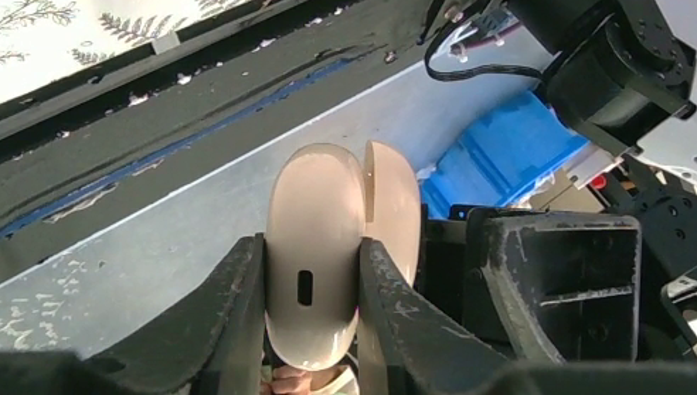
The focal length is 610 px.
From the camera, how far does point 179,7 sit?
0.257m

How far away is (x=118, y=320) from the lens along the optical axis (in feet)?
1.875

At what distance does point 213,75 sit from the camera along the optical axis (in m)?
0.322

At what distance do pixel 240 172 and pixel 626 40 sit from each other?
0.927ft

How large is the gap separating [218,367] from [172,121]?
280 mm

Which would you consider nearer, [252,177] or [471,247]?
[471,247]

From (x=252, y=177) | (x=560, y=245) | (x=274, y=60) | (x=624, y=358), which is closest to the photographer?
(x=560, y=245)

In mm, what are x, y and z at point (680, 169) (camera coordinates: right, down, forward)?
(225, -20, 423)

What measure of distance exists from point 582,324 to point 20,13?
8.64 inches

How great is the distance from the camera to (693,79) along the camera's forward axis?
0.414 meters

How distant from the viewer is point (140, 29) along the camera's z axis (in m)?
0.253

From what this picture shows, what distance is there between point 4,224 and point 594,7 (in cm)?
39.9

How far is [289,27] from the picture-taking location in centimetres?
33.3

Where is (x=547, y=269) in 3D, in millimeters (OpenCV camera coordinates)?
(57, 21, 181)

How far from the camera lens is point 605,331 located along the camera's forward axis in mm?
207

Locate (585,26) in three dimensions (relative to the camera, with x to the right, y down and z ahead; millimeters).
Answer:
(167, -122, 433)

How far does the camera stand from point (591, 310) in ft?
0.674

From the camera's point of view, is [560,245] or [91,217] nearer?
[560,245]

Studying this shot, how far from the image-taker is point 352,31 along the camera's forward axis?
1.244ft

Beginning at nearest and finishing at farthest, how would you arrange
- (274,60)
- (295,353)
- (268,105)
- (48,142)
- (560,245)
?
(295,353) → (560,245) → (48,142) → (274,60) → (268,105)

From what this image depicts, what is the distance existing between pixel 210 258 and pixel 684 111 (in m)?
0.417

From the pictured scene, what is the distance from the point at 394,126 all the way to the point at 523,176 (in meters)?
0.282

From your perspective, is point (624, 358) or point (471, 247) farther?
point (471, 247)
